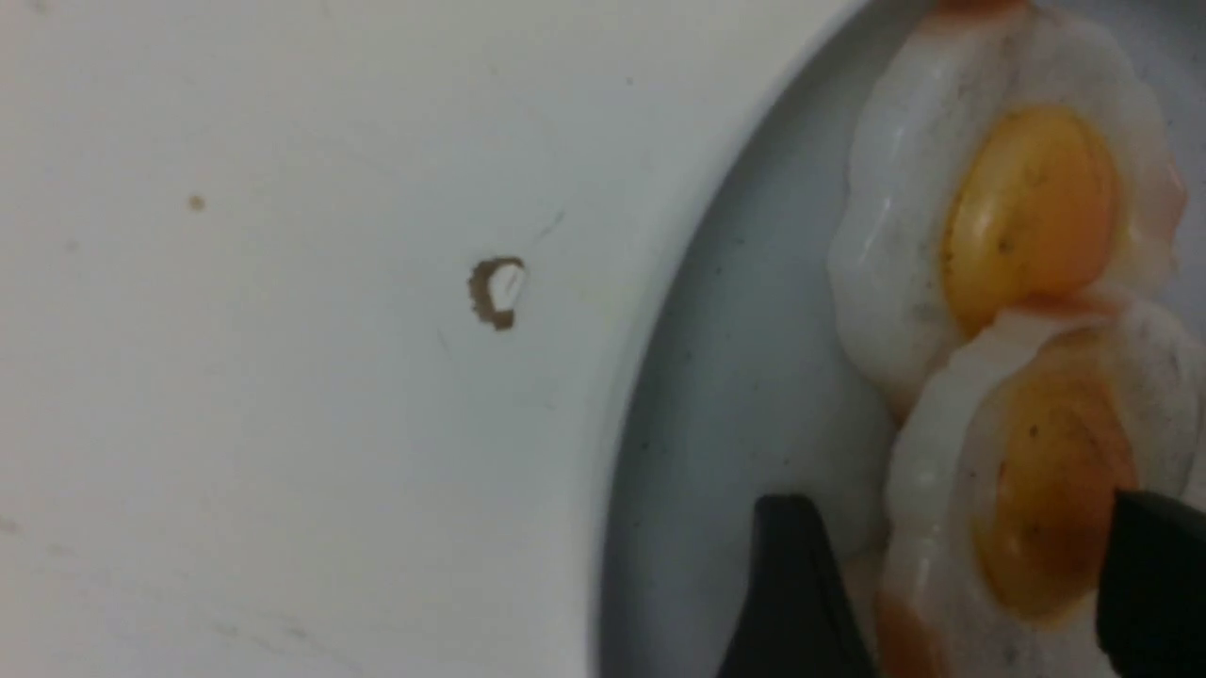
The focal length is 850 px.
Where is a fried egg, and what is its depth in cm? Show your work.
Position in the image: (1015, 203)
Endpoints: (910, 37), (1037, 299)
Apparent span = sqrt((1037 - 910)^2 + (299 - 37)^2) = 291 px
True span ≈ 4.2 cm
Distance from the camera = focal length * true span / apparent span = 850 * 4.2 / 291 = 12.3 cm
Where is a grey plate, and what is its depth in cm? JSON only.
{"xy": [759, 420], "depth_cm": 12.4}
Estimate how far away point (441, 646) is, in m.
0.115
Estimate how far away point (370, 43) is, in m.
0.104
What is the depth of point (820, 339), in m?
0.127
